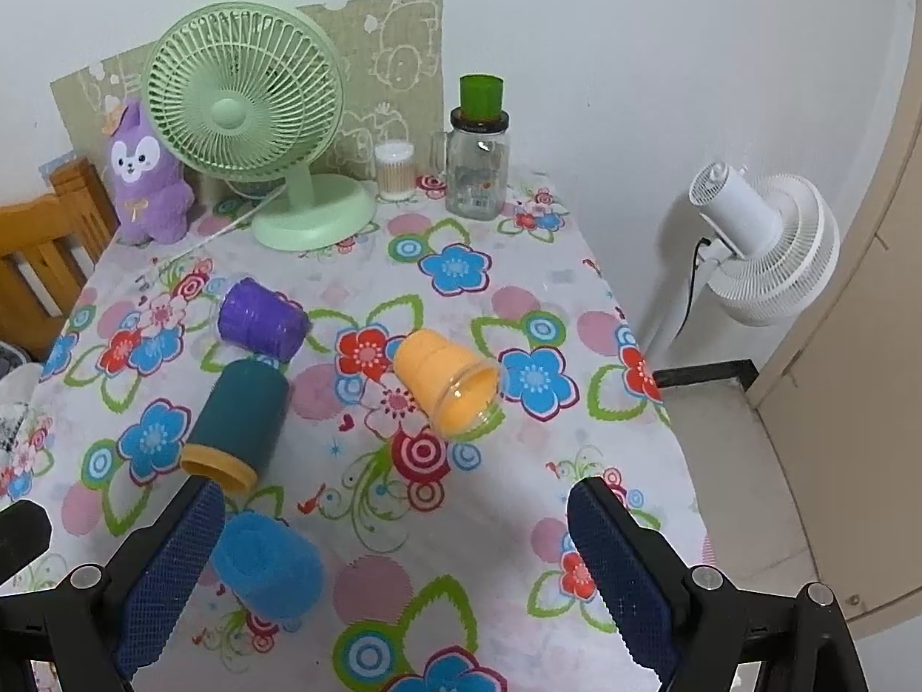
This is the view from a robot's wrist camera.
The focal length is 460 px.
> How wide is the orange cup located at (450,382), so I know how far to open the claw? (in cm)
Roughly 6.2 cm
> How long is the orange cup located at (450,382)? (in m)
Roughly 0.101 m
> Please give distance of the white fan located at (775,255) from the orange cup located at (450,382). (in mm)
Roughly 616 mm
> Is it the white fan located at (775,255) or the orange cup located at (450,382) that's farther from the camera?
The white fan
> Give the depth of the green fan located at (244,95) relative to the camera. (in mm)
Roughly 364 mm
